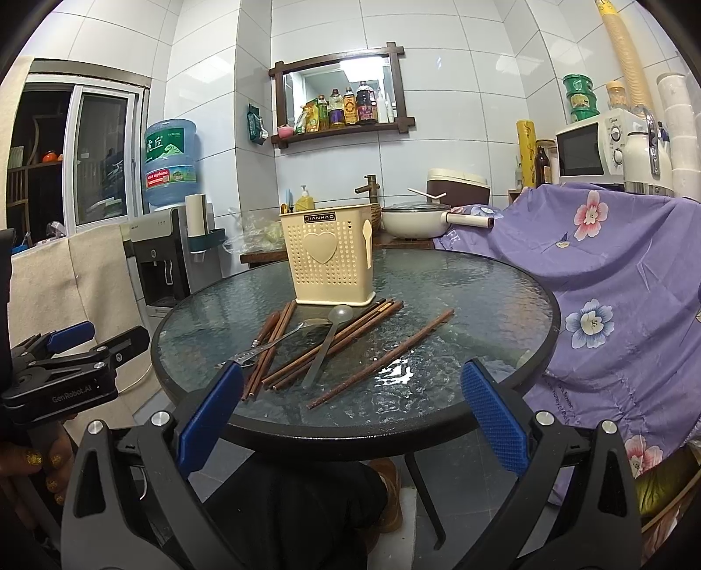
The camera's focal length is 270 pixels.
(1) What is the depth value of the spot at pixel (364, 56), in inches?
Solution: 43.4 inches.
(2) What is the depth value of the spot at pixel (327, 230), in inches?
Solution: 15.9 inches.
(3) What is the depth value of the spot at pixel (511, 140), in inches?
Solution: 44.6 inches.
(4) What is the depth value of the spot at pixel (149, 327), in inches?
Solution: 41.0 inches.
(5) What is the depth value of the spot at pixel (157, 291), in inches?
Solution: 40.0 inches.
(6) What is the depth value of the spot at pixel (199, 244), in inches?
Solution: 37.4 inches.
(7) What is the distance between the camera and the spot at pixel (287, 358), in inches?
Solution: 11.7 inches.
(8) How far off is the spot at pixel (157, 291) from the spot at pixel (149, 327), in inches?
Solution: 8.0 inches.
